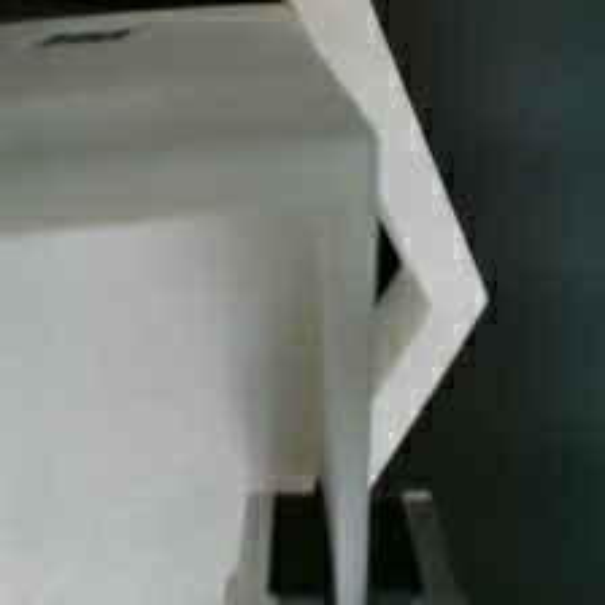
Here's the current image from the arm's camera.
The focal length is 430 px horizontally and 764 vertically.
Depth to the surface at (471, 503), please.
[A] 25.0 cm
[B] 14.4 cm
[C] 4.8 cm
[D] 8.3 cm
A
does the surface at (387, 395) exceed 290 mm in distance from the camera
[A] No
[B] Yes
A
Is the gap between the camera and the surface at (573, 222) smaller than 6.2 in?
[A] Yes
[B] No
B
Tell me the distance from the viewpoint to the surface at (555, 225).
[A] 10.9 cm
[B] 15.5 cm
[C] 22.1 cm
C
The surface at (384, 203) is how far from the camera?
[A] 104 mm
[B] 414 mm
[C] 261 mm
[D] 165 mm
D
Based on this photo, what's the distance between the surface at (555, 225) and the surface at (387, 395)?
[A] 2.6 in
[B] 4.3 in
B
